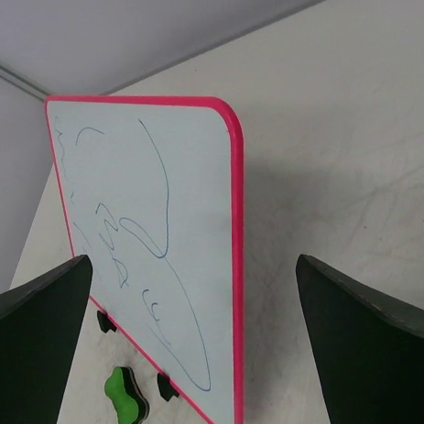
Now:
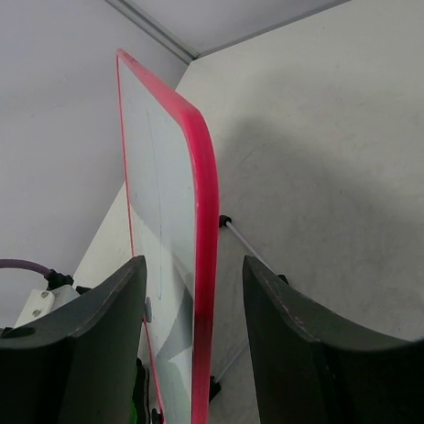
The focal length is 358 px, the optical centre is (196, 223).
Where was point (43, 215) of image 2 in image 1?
out of view
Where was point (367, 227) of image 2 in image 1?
[274, 189]
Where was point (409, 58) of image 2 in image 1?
[265, 84]
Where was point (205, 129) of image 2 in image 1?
[227, 104]
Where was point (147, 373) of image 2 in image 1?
[128, 371]
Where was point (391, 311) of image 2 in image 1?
[306, 230]
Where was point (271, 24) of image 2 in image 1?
[147, 74]
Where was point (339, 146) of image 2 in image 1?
hidden
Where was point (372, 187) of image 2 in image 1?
[269, 165]
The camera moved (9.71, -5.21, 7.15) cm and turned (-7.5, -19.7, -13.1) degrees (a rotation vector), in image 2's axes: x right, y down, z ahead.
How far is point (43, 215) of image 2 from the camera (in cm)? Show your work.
In image 1: out of view, so can't triangulate
Estimated depth ≈ 84.6 cm
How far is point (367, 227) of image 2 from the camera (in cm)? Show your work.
In image 1: (274, 189)
Lens distortion: small
With the camera's turn undone = (274, 189) rotated by (7.5, 19.7, 13.1) degrees = (435, 169)
Shift in x = 435 − 367 = 68 px
Pixels from centre = 435 − 196 = 239 px
Depth = (focal length × move right − pixels from centre × move ahead) ÷ shift = (358 × 9.71 − 239 × 7.15) ÷ 68 = (3476.18 − 1708.85) ÷ 68 = 1767.33 ÷ 68 = 26.0 cm
